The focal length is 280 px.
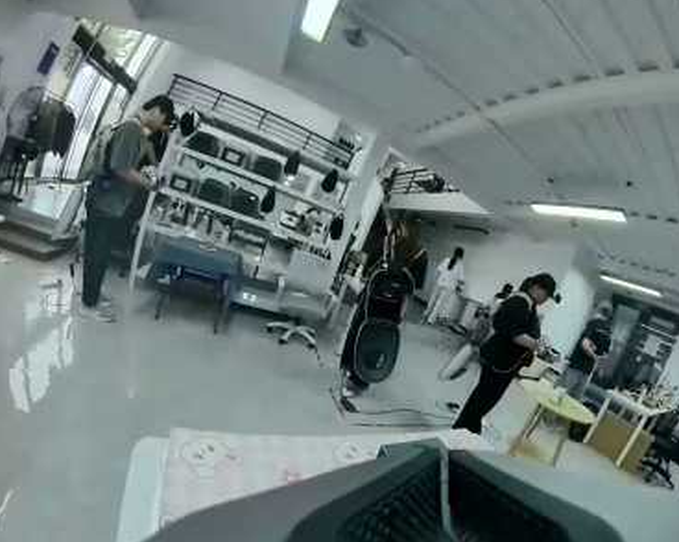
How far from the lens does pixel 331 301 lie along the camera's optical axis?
9.917ft

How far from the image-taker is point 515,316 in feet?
5.197

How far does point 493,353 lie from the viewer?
1685 millimetres

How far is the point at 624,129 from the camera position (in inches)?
53.00

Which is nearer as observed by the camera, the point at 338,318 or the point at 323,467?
the point at 323,467

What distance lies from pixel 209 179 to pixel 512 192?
12.744 feet

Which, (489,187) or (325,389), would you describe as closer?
(325,389)

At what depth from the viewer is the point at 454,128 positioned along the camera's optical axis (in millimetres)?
2710

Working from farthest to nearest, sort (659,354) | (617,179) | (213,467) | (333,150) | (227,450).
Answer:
1. (333,150)
2. (659,354)
3. (617,179)
4. (227,450)
5. (213,467)

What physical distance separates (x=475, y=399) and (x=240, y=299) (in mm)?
2468

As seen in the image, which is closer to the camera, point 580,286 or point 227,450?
point 227,450

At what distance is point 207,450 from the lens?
1.331ft

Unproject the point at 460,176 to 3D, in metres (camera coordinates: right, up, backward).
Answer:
(1.685, 1.461, -3.812)

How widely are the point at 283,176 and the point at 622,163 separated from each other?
3336mm

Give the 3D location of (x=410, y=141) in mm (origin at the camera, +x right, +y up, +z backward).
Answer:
(839, 1738, -3522)

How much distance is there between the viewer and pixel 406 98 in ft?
9.467

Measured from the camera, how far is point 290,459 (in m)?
0.434

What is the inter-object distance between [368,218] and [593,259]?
421.7 centimetres

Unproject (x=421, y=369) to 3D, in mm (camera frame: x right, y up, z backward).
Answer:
(954, -1205, -3161)

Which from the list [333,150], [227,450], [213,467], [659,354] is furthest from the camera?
[333,150]

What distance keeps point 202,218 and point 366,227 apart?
3.043 metres

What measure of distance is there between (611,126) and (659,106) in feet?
1.545

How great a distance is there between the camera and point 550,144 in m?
2.158
